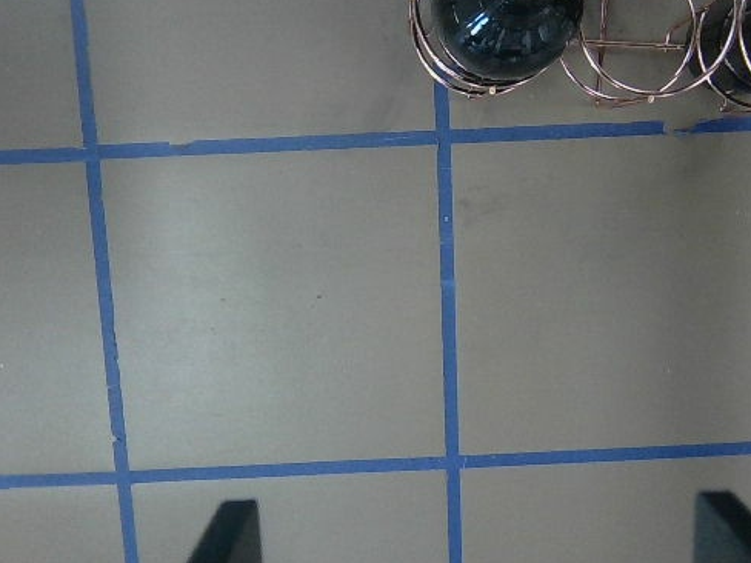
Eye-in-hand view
### How would you describe where the bottle at pixel x=479, y=11 is, relative to the fingers, on all three gripper axes? A rough figure will do. Tell me briefly.
The move is 1 inch right, 6 inches up and 7 inches forward.

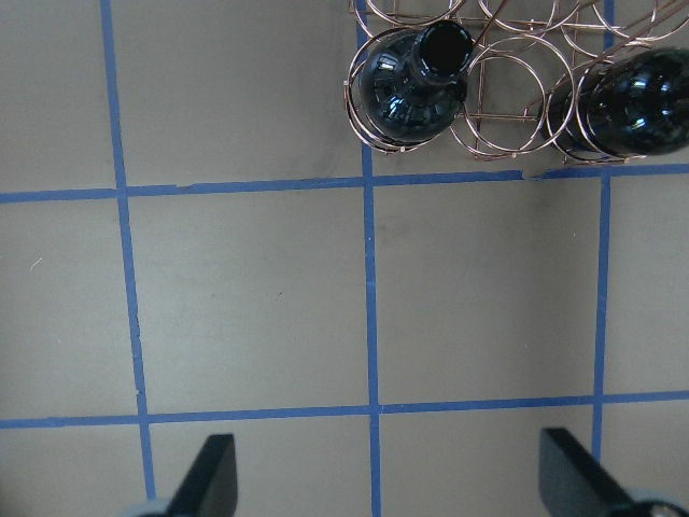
### How would you describe where the bottle at pixel x=424, y=108 is, relative to the fingers, on all three gripper axes? A rough figure will do. Tell me briefly.
The move is 1 inch right, 5 inches up and 6 inches forward.

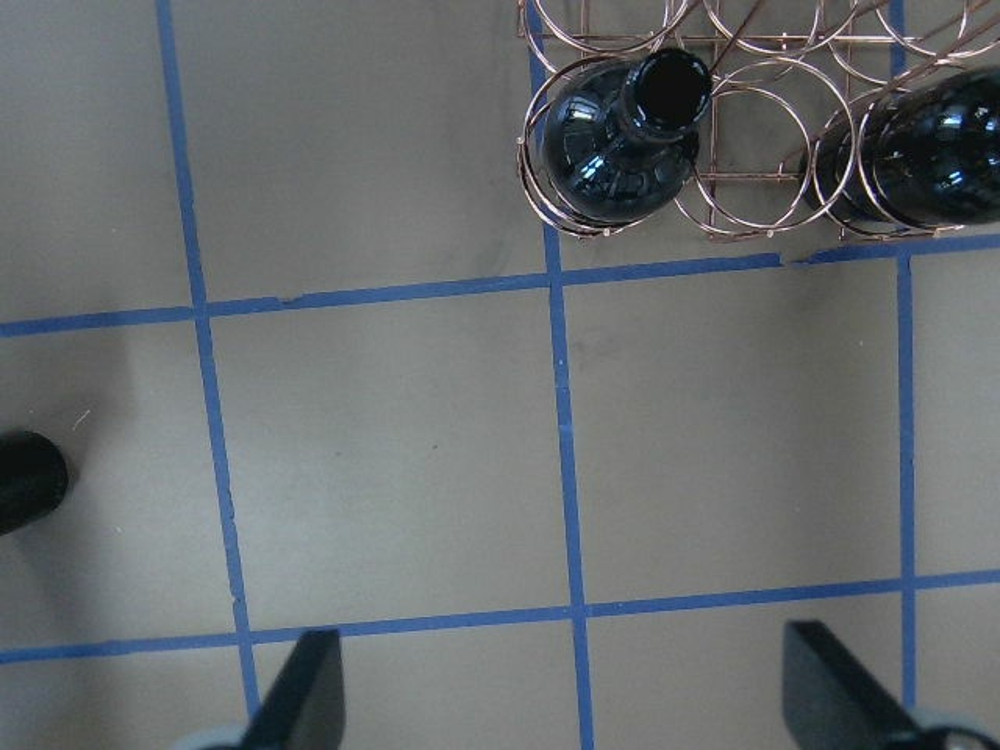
### How would you describe where the bottle at pixel x=619, y=144 is, relative to the fingers, on all three gripper axes? A rough figure will do. Tell me briefly.
The move is 1 inch right, 5 inches up and 6 inches forward.

